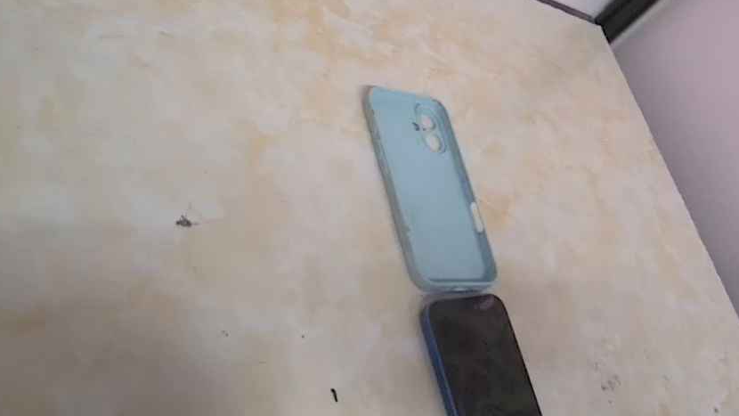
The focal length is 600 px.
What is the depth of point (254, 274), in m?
0.322
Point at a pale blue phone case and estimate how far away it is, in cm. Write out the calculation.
Pixel: (437, 216)
Edge pixels: (403, 92), (458, 291)
Apparent size = sqrt((458 - 403)^2 + (291 - 92)^2) = 206 px
Real size ≈ 15.4 cm
Depth = focal length * real size / apparent size = 600 * 15.4 / 206 = 44.9 cm
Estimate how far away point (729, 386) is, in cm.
56.3
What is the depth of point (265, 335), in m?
0.310
